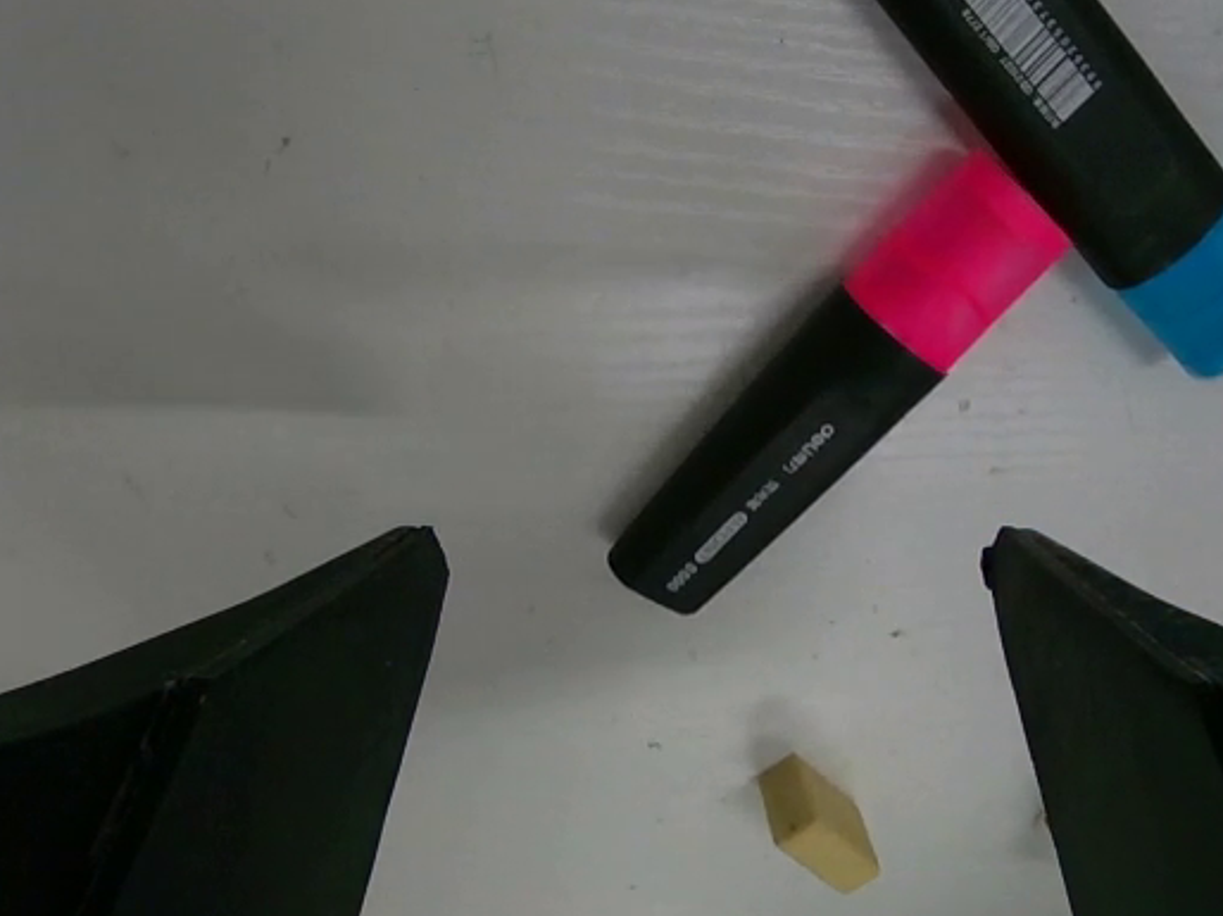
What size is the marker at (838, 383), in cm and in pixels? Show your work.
Real span ≈ 10.6 cm
Edges: (640, 590), (1024, 191)
Span in pixels = sqrt((1024 - 640)^2 + (590 - 191)^2) = 554 px
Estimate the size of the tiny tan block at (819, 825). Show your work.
Real span ≈ 4.0 cm
Edges: (760, 779), (878, 872)
Span in pixels = sqrt((878 - 760)^2 + (872 - 779)^2) = 150 px
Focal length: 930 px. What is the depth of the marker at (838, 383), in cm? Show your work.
Depth = focal length * real span / span in pixels = 930 * 10.6 / 554 = 17.8 cm
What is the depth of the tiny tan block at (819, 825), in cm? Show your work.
Depth = focal length * real span / span in pixels = 930 * 4.0 / 150 = 24.8 cm
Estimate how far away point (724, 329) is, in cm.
17.7
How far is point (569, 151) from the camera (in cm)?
15.4
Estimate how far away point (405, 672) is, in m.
0.135
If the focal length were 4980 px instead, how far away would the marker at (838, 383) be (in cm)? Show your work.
Depth = focal length * real span / span in pixels = 4980 * 10.6 / 554 = 95.3 cm
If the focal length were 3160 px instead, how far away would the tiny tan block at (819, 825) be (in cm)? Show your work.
Depth = focal length * real span / span in pixels = 3160 * 4.0 / 150 = 84.3 cm
